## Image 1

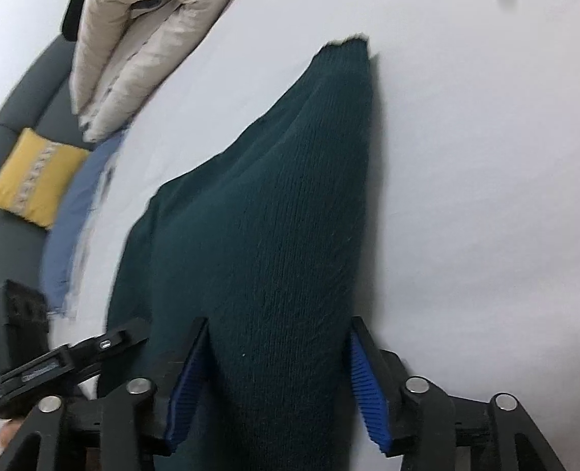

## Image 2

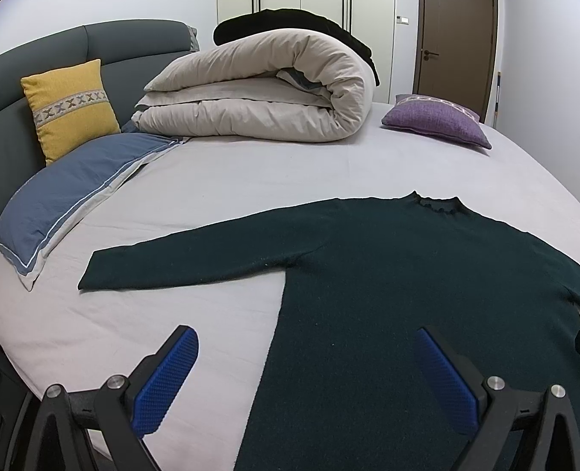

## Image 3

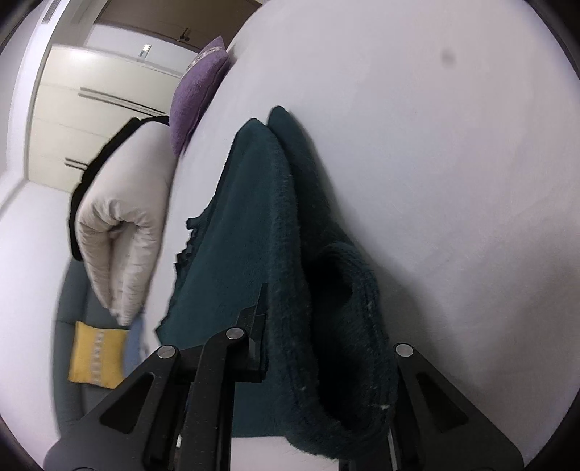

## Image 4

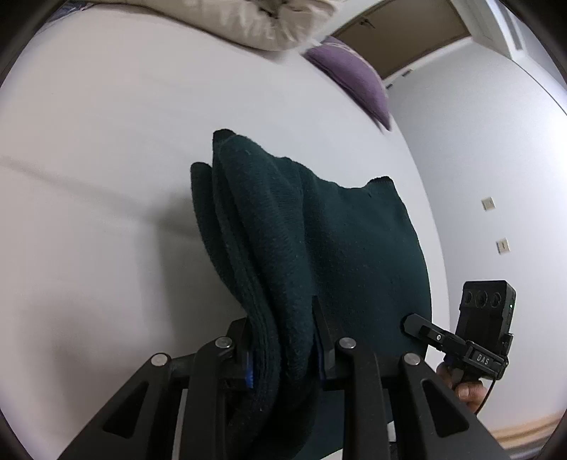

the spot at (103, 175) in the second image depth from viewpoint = 0.62 meters
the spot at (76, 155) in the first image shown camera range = 1.30 meters
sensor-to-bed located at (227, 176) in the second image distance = 0.59 meters
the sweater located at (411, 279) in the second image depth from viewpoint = 0.31 meters
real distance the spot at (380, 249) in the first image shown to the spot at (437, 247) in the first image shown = 0.03 meters
